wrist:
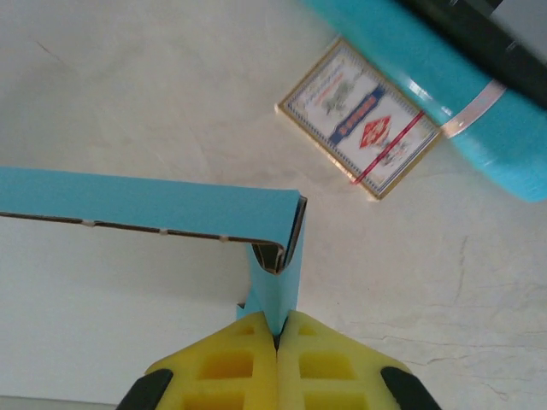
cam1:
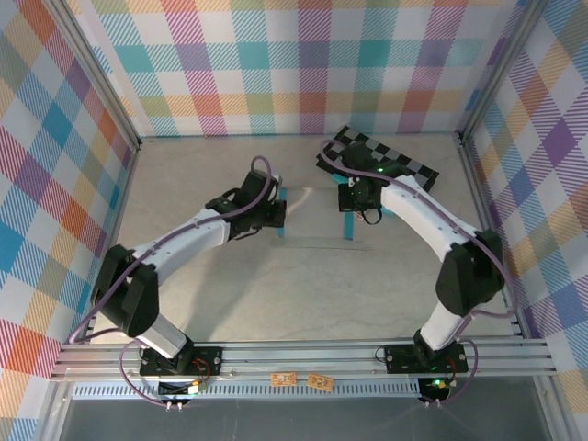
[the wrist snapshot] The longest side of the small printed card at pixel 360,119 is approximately 86 mm.
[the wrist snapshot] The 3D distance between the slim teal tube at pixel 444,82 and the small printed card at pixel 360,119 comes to 50 mm.
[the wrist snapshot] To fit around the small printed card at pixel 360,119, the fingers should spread 58 mm.
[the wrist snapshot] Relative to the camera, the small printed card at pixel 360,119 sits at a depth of 207 mm.
